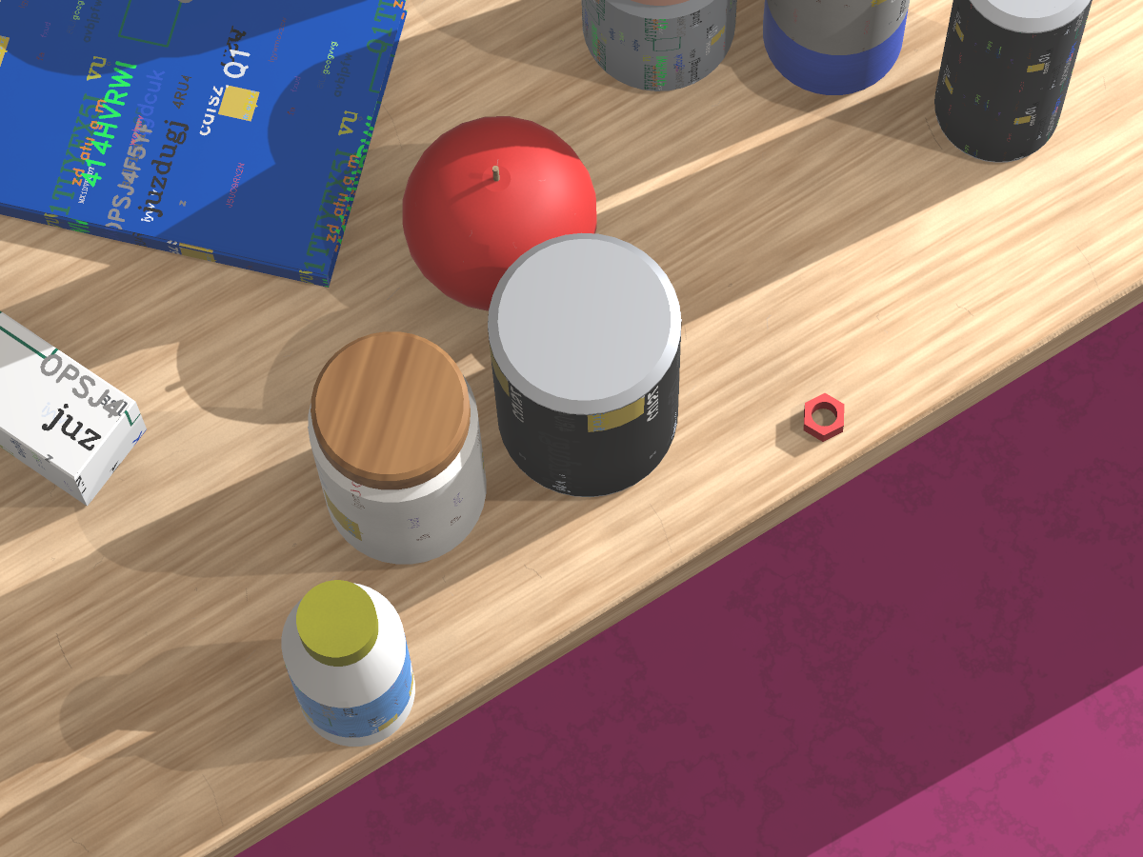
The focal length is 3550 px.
depth of the nut at 827,405
A rough figure will do. Don't use digits. -> One hundred forty-five centimetres.
How far into the scene is the can at 586,364, counting from the camera? A rough figure will do. Don't use digits. -> One hundred thirty-four centimetres.
depth from camera for the jar at 397,448
A rough figure will do. Don't use digits. -> One hundred thirty-four centimetres.
Quick one: depth of the spot at 859,71? A rough figure will do. Don't use digits. -> One hundred forty-eight centimetres.
